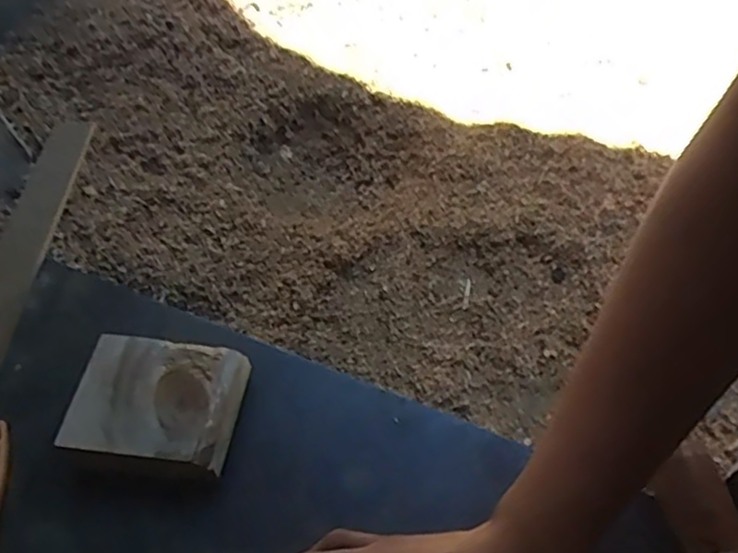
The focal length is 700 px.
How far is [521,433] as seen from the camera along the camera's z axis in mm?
1256

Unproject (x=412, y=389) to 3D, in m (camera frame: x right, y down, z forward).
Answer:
(0.081, 0.210, 1.309)

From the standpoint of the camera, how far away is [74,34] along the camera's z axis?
6.325ft

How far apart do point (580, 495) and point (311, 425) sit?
8.02 inches

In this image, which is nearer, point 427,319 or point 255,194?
point 427,319

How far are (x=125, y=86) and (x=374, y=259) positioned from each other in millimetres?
792

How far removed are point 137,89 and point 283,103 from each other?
13.94 inches

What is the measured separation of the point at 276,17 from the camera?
1955mm

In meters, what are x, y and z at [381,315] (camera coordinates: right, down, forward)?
(0.025, 0.078, 1.397)

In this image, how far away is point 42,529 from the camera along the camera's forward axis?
1.516ft

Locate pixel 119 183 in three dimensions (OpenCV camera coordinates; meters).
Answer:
(-0.540, -0.200, 1.522)

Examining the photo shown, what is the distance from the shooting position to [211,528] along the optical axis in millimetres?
451

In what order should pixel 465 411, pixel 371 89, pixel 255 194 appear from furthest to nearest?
pixel 371 89, pixel 255 194, pixel 465 411

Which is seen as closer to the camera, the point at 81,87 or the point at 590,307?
the point at 590,307

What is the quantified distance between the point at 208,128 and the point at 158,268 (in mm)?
449

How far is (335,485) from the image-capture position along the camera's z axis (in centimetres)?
46.0

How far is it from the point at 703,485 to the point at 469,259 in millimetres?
1038

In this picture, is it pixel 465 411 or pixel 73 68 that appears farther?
pixel 73 68

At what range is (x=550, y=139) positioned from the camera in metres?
1.621

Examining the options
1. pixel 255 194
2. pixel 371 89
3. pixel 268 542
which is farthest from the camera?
pixel 371 89

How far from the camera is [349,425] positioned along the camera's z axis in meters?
0.482

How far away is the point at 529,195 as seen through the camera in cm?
151.2

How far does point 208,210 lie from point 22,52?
811 mm
